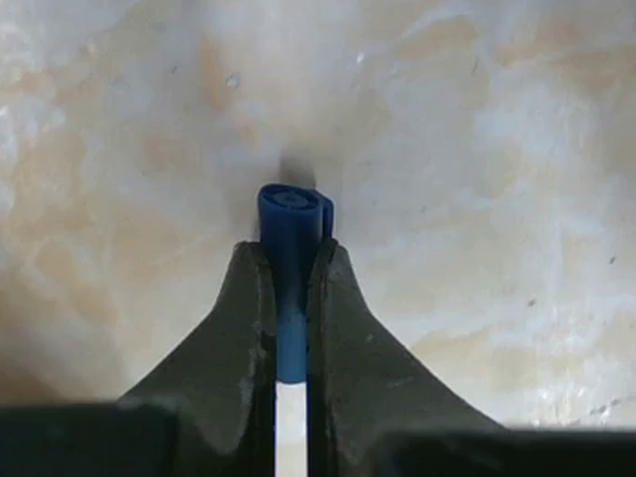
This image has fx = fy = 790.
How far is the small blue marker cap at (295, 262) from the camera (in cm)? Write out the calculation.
Actual size ≈ 3.9 cm
Edge pixels: (295, 186), (295, 382)
Size in pixels = 382 - 186 = 196 px
Depth = focal length · actual size / size in pixels = 790 · 3.9 / 196 = 15.7 cm
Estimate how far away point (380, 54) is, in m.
0.139
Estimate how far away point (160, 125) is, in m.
0.145
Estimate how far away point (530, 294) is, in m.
0.164
